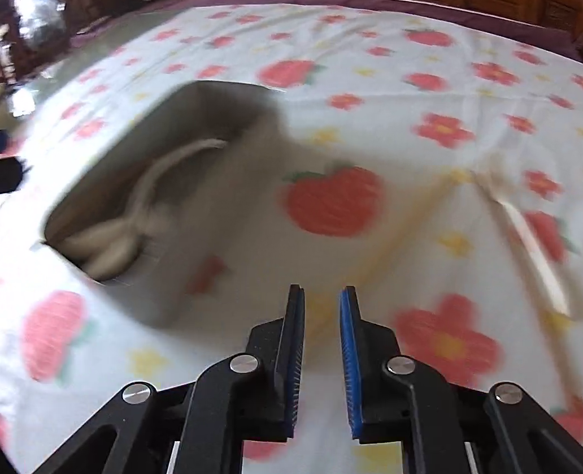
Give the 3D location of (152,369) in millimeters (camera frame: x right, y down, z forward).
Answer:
(-88, 84, 196)

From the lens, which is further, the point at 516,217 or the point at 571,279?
the point at 516,217

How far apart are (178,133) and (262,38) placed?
284mm

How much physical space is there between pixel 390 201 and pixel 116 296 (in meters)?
0.200

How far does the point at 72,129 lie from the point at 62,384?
36.0 cm

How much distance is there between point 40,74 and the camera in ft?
2.109

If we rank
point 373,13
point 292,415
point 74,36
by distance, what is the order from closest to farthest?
1. point 292,415
2. point 373,13
3. point 74,36

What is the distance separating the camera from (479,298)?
196 mm

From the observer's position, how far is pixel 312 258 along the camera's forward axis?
233mm

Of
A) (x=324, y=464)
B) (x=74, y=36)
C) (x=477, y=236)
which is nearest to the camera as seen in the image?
(x=324, y=464)

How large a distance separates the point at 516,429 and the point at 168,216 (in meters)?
0.254

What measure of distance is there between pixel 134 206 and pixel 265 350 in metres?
0.210

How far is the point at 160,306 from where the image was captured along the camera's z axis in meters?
0.200

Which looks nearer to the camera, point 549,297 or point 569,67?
point 549,297

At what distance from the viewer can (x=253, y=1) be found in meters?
1.046

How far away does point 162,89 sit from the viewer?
42.4 cm

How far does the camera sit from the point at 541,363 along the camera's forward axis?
0.529ft

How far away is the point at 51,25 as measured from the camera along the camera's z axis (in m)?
1.232

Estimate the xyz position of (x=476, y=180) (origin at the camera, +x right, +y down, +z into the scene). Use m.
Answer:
(0.152, -0.045, 0.256)

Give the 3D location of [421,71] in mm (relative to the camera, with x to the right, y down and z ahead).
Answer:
(159, -205, 377)

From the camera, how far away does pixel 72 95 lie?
0.485 metres

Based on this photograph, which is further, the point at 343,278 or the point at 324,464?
the point at 343,278

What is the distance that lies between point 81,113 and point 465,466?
0.564 metres
